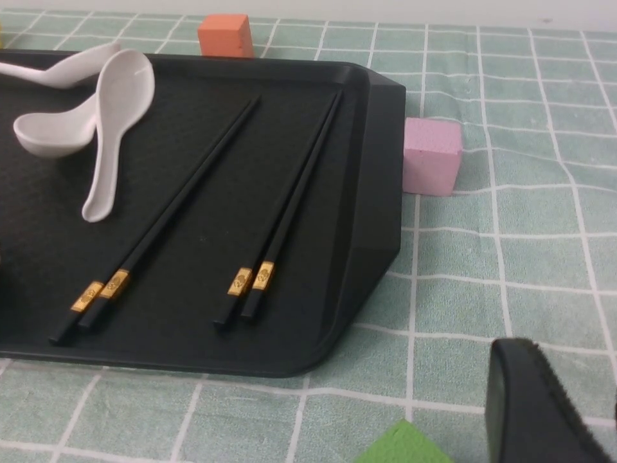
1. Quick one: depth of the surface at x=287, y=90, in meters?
0.461
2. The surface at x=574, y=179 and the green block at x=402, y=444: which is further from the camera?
surface at x=574, y=179
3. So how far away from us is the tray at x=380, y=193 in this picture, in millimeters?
327
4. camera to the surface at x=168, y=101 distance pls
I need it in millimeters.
459
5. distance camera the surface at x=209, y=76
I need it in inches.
19.0
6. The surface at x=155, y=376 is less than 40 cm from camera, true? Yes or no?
yes
